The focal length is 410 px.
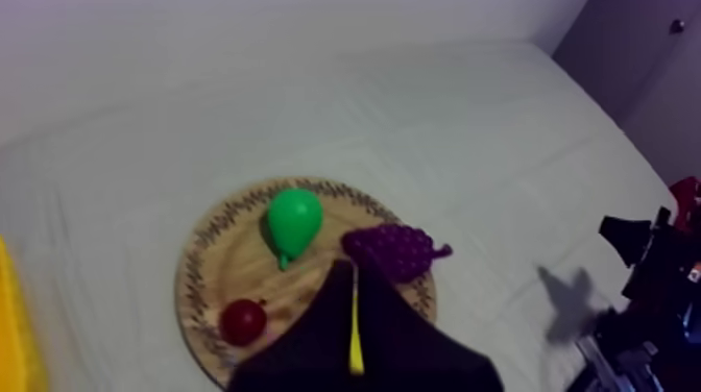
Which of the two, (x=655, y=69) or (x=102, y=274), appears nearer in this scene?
(x=102, y=274)

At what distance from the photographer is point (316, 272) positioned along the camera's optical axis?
0.522m

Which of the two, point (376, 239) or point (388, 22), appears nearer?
point (376, 239)

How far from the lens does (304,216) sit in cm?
49.3

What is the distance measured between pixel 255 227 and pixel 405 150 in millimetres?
308

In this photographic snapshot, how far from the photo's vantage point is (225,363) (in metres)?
0.410

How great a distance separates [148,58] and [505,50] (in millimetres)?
993

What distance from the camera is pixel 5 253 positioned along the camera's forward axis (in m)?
0.303

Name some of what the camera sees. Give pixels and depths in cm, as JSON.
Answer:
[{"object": "board", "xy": [209, 277], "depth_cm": 46.6}]

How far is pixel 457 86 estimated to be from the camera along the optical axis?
34.80 inches

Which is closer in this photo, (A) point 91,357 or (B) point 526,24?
(A) point 91,357

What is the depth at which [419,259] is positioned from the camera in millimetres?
498

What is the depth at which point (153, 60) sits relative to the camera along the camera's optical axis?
553 millimetres

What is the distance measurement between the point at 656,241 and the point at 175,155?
2.319 feet

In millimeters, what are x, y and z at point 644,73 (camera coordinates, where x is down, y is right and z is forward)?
(-481, 1125, 1185)

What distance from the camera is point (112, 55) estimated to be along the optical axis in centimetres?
49.8

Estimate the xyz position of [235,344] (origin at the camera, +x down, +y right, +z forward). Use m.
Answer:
(0.163, -0.129, 0.420)

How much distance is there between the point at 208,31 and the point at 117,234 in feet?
1.119
